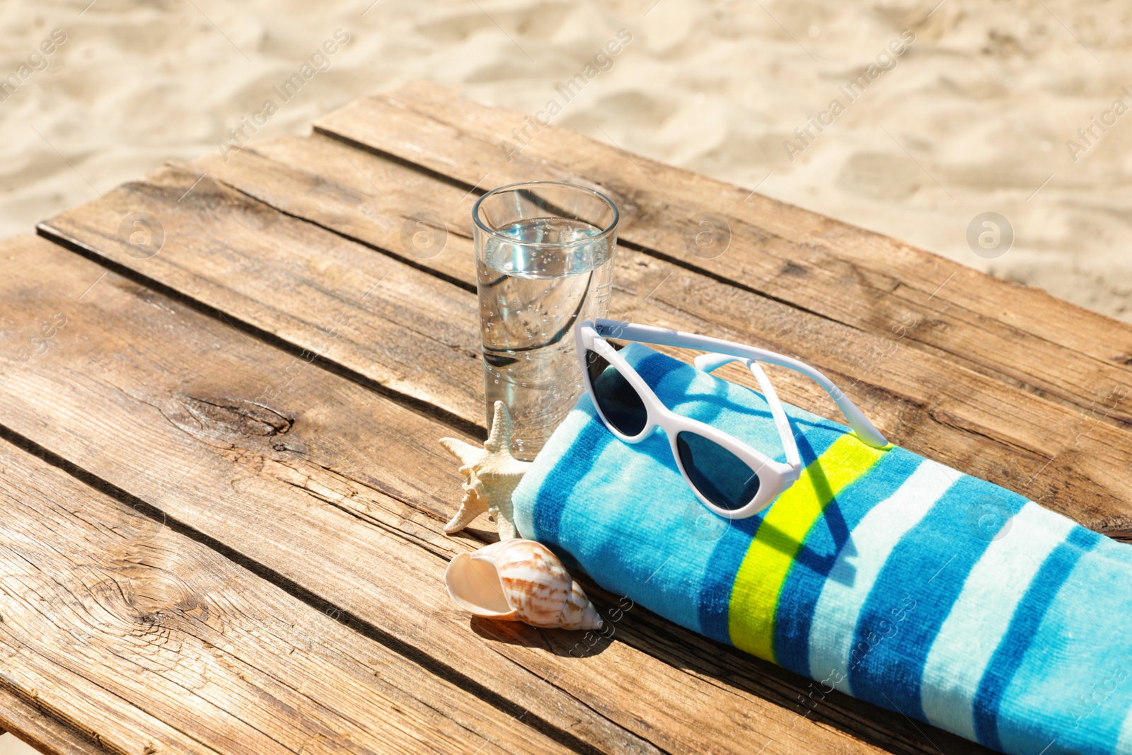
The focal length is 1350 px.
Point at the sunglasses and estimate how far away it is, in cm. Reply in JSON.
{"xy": [694, 439], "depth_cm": 62.8}
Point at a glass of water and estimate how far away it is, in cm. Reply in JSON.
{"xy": [540, 296], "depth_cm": 67.9}
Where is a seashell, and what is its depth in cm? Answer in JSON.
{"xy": [520, 586], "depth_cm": 63.0}
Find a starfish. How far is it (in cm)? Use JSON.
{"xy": [488, 477], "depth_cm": 67.2}
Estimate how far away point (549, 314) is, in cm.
68.8
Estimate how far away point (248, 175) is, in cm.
99.9
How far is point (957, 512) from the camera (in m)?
0.611
